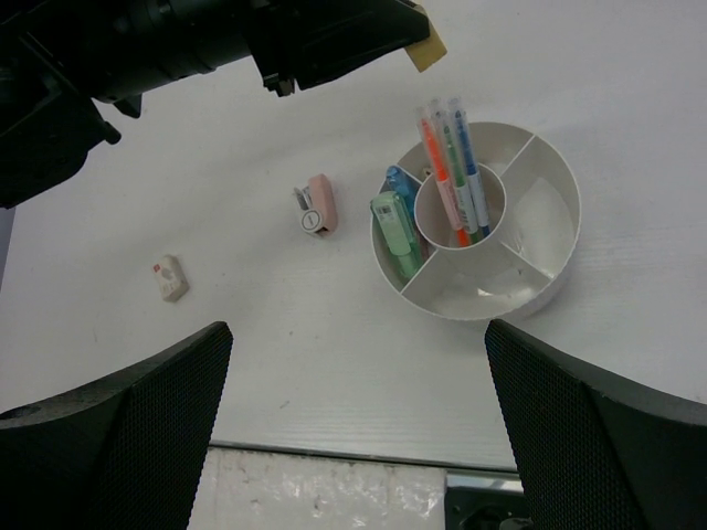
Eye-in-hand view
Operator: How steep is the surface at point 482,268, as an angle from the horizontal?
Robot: 85 degrees.
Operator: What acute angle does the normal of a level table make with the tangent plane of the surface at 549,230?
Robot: 81 degrees.
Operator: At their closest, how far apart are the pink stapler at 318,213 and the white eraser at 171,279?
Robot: 0.185 metres.
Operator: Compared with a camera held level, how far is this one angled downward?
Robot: 61 degrees.
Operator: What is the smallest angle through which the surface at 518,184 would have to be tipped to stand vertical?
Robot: 11 degrees.
